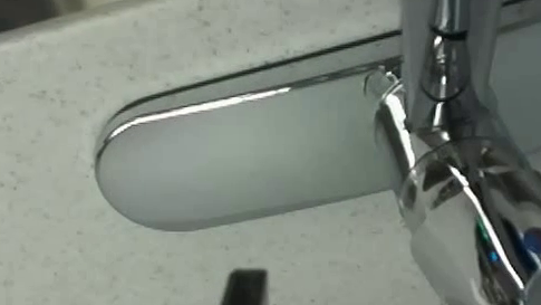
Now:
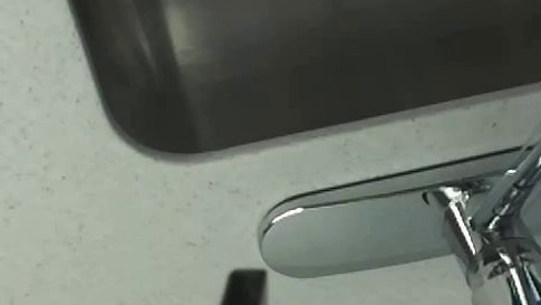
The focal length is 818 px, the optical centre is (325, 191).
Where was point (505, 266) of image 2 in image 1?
[458, 185]
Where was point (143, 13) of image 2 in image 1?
out of view
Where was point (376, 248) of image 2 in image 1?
[282, 180]
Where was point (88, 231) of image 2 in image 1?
out of view
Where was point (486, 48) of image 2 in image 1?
out of view
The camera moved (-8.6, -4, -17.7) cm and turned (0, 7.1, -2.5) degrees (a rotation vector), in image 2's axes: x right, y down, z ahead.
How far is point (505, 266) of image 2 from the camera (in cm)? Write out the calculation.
In image 1: (458, 185)
Lens distortion: small
With the camera's turn undone = (458, 185) rotated by (0, -7.1, 2.5) degrees = (356, 189)
Shift in x = 356 - 505 = -149 px
Pixels from centre = 356 - 325 = 31 px
Depth = (focal length * move right - pixels from centre * move ahead) / shift = (818 * (-8.6) - 31 * (-17.7)) / (-149) = (-7034.8 - (-548.7)) / (-149) = -6486.1 / (-149) = 43.5 cm
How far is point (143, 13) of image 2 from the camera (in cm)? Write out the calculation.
In image 1: out of view, so can't triangulate
Estimated depth ≈ 52.8 cm
